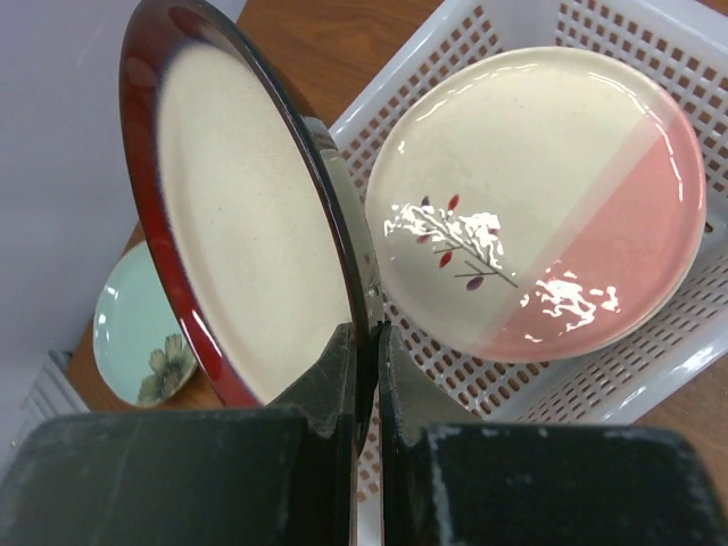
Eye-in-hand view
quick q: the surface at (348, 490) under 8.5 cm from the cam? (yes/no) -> yes
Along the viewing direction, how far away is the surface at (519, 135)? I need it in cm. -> 28.8 cm
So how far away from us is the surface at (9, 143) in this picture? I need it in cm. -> 47.5 cm
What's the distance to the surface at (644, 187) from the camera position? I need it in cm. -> 25.1 cm
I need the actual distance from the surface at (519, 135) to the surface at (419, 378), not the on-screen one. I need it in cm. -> 23.9 cm
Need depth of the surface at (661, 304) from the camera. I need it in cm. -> 24.7 cm
